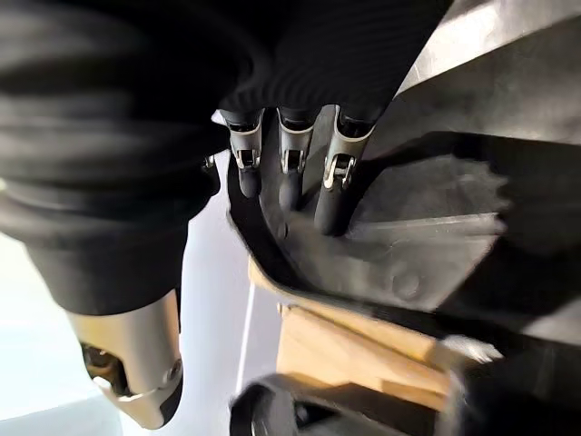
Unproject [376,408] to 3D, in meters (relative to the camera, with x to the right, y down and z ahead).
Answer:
(0.048, 0.085, 0.139)

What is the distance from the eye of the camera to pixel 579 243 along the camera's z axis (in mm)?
90

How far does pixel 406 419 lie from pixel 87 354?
132 mm

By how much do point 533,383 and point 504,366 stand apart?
1.6 centimetres

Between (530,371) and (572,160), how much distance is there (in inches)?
2.75

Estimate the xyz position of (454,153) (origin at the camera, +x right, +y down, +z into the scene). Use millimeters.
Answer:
(73, -32, 118)

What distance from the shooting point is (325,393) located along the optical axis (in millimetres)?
161

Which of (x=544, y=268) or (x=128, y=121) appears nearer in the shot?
(x=128, y=121)

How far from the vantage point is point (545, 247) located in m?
0.097

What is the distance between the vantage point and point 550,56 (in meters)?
0.095

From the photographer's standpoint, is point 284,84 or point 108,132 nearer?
point 108,132

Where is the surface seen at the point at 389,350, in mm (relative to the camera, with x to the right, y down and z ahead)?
(58, 61, 149)

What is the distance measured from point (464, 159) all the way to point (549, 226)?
3.7cm

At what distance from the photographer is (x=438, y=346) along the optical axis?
5.11 inches

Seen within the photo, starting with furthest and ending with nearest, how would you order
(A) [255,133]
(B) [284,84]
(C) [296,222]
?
(C) [296,222] → (A) [255,133] → (B) [284,84]

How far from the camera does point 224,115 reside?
121mm

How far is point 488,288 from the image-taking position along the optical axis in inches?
4.31

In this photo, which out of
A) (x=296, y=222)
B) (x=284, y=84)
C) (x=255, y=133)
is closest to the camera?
(x=284, y=84)

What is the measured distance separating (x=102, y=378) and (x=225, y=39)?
0.267 ft

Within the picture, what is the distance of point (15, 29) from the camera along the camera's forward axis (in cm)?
3.5

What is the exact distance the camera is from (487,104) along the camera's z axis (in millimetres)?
110

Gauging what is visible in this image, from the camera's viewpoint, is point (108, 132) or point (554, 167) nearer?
point (108, 132)

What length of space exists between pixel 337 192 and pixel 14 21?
0.121 metres
